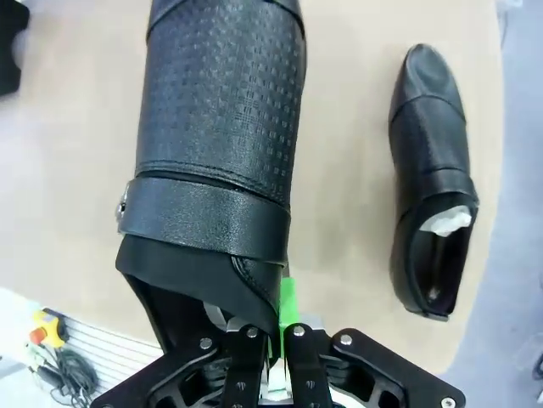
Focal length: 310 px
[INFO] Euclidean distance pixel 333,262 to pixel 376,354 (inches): 10.3
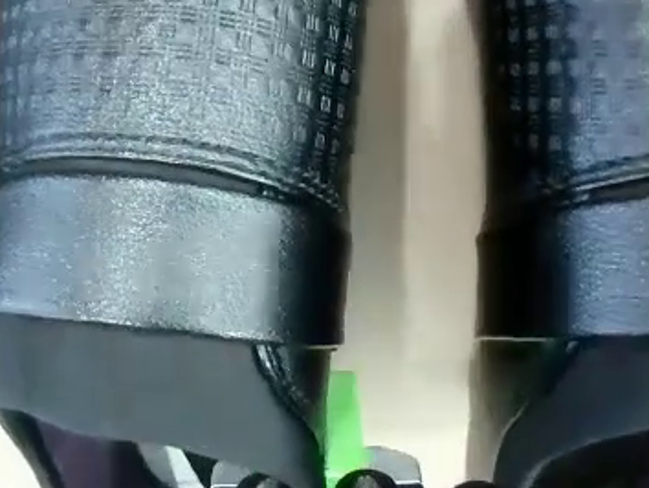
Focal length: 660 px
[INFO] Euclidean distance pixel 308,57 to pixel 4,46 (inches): 2.2
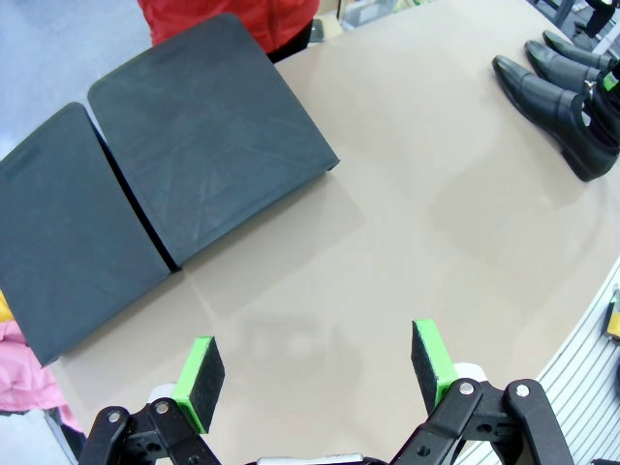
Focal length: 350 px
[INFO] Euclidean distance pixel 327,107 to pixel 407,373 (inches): 14.6
